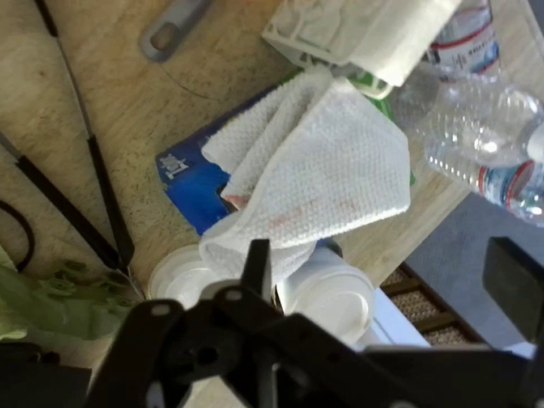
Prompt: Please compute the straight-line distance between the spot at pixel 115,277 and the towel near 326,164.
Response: It's about 274 millimetres.

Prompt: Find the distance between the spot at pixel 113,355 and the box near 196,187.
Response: roughly 235 millimetres

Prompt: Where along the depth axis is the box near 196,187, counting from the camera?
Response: The depth is 324 millimetres.

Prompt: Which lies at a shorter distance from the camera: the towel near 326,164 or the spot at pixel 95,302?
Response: The towel near 326,164 is nearer the lens.

